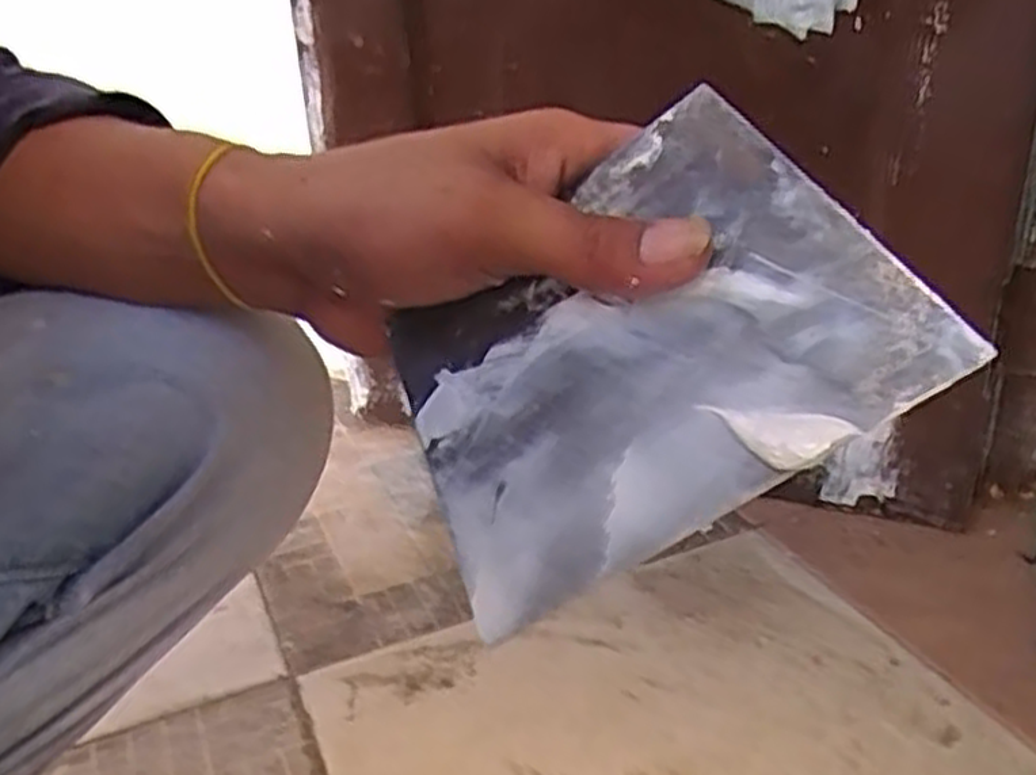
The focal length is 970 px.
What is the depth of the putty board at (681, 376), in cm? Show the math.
Opposite edges: (482, 639), (986, 338)
Physical size ≈ 15.9 cm
Size in pixels = √((986 - 482)² + (639 - 338)²) = 587 px
Depth = focal length × physical size / size in pixels = 970 × 15.9 / 587 = 26.3 cm
